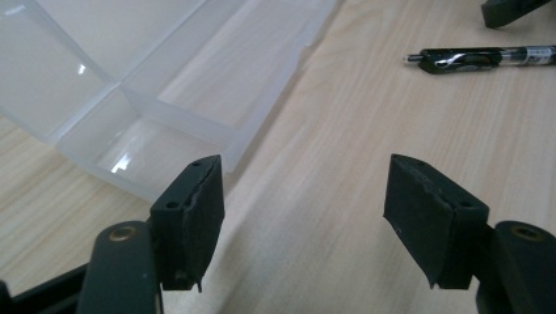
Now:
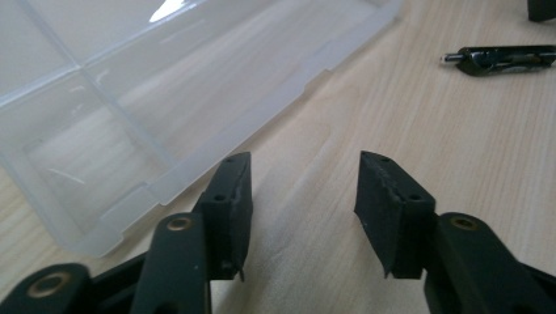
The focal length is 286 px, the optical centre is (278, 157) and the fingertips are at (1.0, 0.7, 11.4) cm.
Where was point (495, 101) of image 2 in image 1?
[449, 94]
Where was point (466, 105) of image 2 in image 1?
[423, 98]
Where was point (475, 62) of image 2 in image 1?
[433, 61]
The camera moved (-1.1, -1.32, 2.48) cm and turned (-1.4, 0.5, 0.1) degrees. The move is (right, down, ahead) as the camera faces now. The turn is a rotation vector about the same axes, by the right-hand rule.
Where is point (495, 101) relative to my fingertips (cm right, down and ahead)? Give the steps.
In image 1: (449, 94)
Lens distortion: small
Corrected for the turn = (449, 94) rotated by (1.4, -0.5, -0.1) degrees = (446, 87)
Disparity in x = 446 - 495 = -49 px
Pixels from centre = 446 - 278 = 168 px
Depth = (focal length · move right - pixels from centre · move ahead) / disparity = (286 · (-1.1) - 168 · 2.48) / (-49) = (-314.6 - 416.64) / (-49) = -731.24 / (-49) = 14.9 cm
Right of the camera = (x - centre x) · depth / focal length = (495 - 278) · 14.9 / 286 = 11.3 cm
Down from the camera = (y - centre y) · depth / focal length = (101 - 157) · 14.9 / 286 = -2.9 cm
From the fingertips = (right, down, depth) - fingertips = (11.3, -2.9, 14.9) - (1.0, 0.7, 11.4) = (10.3, -3.6, 3.5) cm
Would the fingertips close on that exact spot? no
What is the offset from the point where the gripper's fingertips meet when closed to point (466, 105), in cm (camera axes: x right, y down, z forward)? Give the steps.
In image 1: (423, 98)
Lens distortion: small
Corrected for the turn = (423, 98) rotated by (1.4, -0.5, -0.1) degrees = (421, 91)
Disparity in x = 421 - 466 = -45 px
Pixels from centre = 421 - 278 = 143 px
Depth = (focal length · move right - pixels from centre · move ahead) / disparity = (286 · (-1.1) - 143 · 2.48) / (-45) = (-314.6 - 354.64) / (-45) = -669.24 / (-45) = 14.9 cm
Right of the camera = (x - centre x) · depth / focal length = (466 - 278) · 14.9 / 286 = 9.8 cm
Down from the camera = (y - centre y) · depth / focal length = (105 - 157) · 14.9 / 286 = -2.7 cm
From the fingertips = (right, down, depth) - fingertips = (9.8, -2.7, 14.9) - (1.0, 0.7, 11.4) = (8.8, -3.4, 3.5) cm
Would the fingertips close on that exact spot? no
